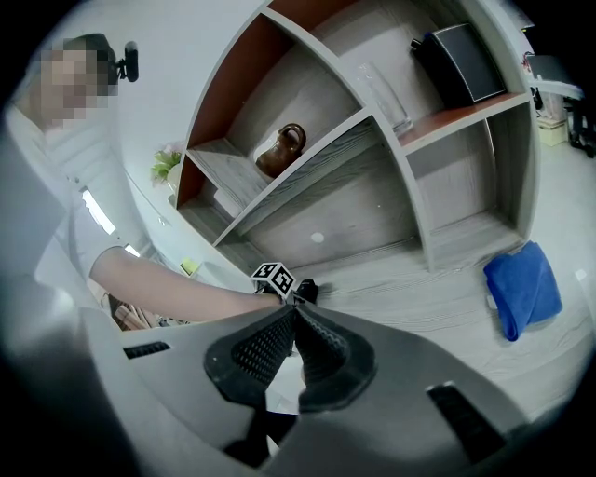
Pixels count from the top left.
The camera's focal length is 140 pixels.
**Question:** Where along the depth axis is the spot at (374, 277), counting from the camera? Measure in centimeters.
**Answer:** 34.8cm

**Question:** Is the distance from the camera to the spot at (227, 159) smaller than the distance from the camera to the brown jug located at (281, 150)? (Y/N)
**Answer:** N

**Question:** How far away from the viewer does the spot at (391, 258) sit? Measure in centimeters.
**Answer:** 35.1cm

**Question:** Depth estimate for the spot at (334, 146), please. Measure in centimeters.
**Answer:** 26.2cm

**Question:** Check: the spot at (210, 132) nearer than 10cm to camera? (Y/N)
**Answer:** N

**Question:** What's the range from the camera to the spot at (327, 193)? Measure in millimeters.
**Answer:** 361mm

